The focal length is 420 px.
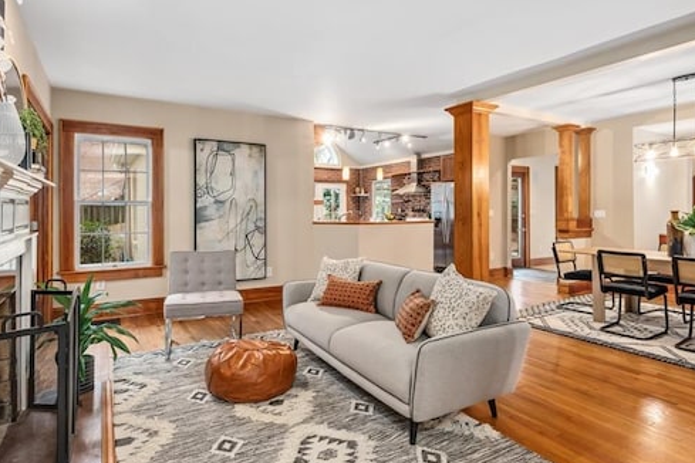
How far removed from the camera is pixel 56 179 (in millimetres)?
4356

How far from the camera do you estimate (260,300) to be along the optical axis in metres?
5.65

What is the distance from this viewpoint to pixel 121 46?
10.6 feet

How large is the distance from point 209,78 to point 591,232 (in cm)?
573

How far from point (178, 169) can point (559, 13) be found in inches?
165

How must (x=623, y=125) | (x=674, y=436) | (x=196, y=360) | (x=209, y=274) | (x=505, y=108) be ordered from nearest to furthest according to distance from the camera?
(x=674, y=436) → (x=196, y=360) → (x=209, y=274) → (x=505, y=108) → (x=623, y=125)

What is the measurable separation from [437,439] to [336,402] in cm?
66

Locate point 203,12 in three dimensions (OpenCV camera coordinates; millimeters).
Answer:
(-953, -1456, 2688)

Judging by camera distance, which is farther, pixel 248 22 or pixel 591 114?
pixel 591 114

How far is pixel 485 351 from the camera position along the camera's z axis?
7.52 feet

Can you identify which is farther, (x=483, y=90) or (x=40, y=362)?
(x=483, y=90)

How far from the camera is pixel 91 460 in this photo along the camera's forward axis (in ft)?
6.87

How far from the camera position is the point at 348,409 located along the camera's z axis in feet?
8.47

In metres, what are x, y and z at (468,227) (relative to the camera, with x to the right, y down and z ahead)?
(1.31, -0.05, 4.65)

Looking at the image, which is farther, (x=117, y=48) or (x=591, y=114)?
(x=591, y=114)

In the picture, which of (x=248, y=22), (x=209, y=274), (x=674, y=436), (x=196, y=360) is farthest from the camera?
(x=209, y=274)

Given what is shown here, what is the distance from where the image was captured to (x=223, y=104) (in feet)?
16.5

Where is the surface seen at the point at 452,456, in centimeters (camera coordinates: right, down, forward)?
(51, 109, 213)

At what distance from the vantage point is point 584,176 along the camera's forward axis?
629 centimetres

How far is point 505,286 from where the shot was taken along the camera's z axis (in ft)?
22.2

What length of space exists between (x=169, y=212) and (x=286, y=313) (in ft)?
7.71

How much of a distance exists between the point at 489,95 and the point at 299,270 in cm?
331

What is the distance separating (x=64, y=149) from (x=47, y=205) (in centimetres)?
73
